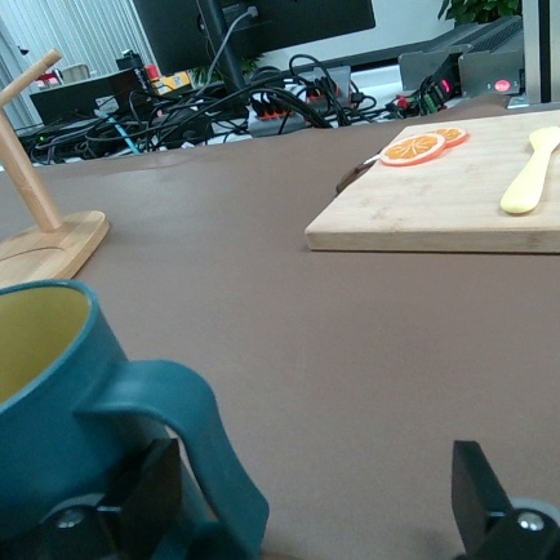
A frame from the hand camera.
A bar sliding in from the right side of the image would reach which one last, the handle @ x=167, y=392 or the cup @ x=40, y=403?
the cup
In an unmirrored copy of the camera image, which side of the cup @ x=40, y=403 would the handle @ x=167, y=392 appear on: right or left?
right
